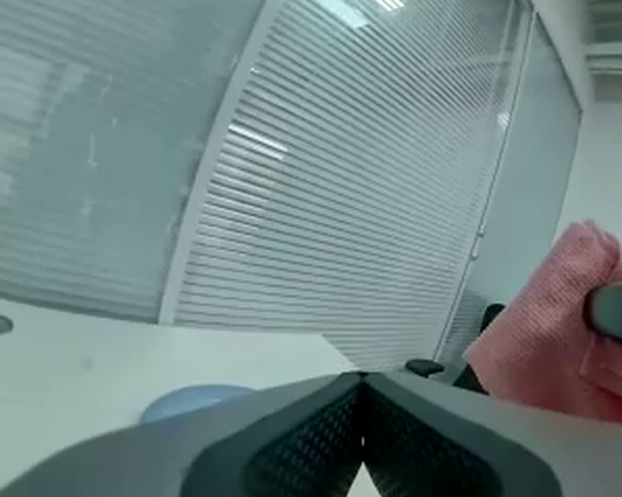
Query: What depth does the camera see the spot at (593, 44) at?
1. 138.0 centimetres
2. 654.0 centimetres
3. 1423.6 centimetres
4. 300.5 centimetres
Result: 1.
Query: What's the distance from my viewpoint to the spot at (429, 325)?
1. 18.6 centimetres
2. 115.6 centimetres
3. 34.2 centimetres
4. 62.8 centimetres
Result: 2.
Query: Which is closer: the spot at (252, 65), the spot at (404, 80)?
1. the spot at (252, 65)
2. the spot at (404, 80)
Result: 1.
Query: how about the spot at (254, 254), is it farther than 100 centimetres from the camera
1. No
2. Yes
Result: 1.
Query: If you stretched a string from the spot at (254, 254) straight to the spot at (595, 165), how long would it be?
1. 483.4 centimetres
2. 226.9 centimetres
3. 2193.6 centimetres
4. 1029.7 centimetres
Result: 2.
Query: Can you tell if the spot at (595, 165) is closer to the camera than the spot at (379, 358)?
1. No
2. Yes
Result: 1.
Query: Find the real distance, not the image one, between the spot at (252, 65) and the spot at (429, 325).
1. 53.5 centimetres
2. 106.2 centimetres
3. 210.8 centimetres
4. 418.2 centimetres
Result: 2.
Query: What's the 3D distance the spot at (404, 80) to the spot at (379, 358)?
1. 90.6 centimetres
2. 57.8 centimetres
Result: 1.
